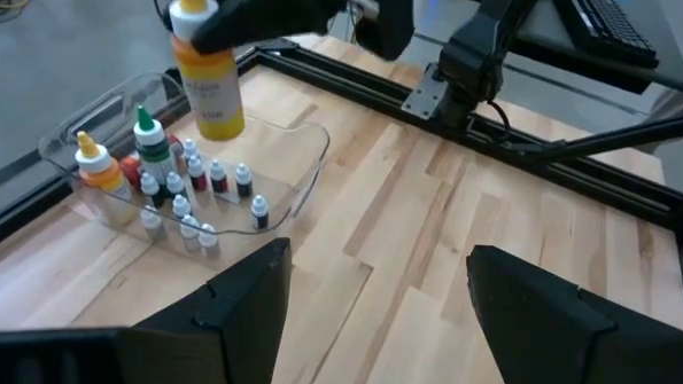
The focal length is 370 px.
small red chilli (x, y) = not found
depth separation the yellow food coloring bottle at (210, 84) to pixel (122, 26) = 214.4 centimetres
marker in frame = no
